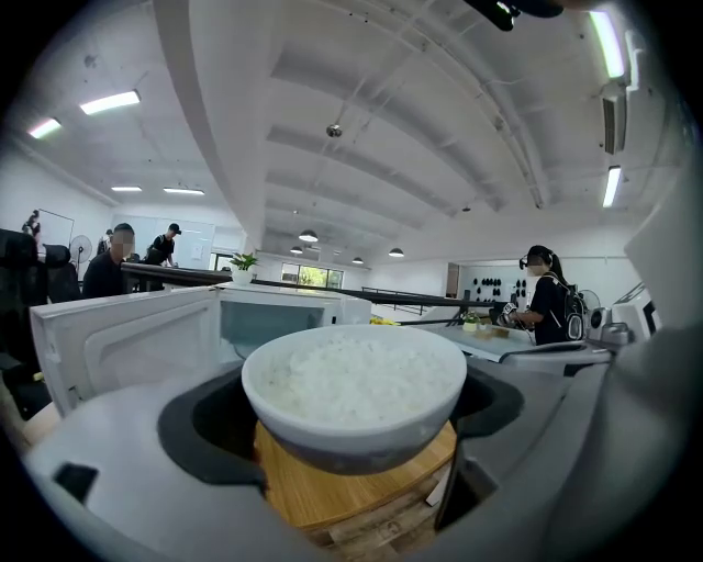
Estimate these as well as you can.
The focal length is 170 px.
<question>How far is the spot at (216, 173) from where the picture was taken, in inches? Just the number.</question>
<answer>57</answer>
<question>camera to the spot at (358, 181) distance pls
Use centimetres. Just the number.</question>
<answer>371</answer>
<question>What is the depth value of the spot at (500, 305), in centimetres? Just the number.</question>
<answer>222</answer>
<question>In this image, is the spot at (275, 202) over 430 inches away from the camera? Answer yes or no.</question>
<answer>no</answer>
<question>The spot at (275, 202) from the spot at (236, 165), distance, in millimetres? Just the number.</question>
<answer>2967</answer>
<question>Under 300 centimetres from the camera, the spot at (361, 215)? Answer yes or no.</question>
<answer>no</answer>
